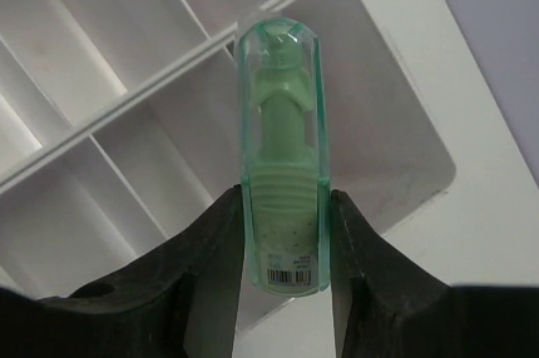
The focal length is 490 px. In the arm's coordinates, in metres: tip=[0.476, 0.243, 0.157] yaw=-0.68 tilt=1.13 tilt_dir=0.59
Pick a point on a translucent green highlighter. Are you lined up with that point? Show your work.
Translucent green highlighter: at (285, 135)
Where the gripper would land if lowered straight down: (286, 202)
Error right in the image ≈ -0.013 m
Error up in the image ≈ 0.016 m
Image right, in the arm's axes = (cos(yaw), sin(yaw)) = (cos(-0.68), sin(-0.68)) = (0.778, -0.629)
Image up, in the arm's axes = (-sin(yaw), cos(yaw)) = (0.629, 0.778)
Move = error right * image right + error up * image up = -0.013 * (0.778, -0.629) + 0.016 * (0.629, 0.778) = (0.000, 0.021) m
Goal = tip + move = (0.476, 0.243) + (0.000, 0.021) = (0.476, 0.264) m
Distance to move = sqrt(0.000^2 + 0.021^2) = 0.021 m
Lined up (within 0.02 m)? 0.021 >= 0.02, so no
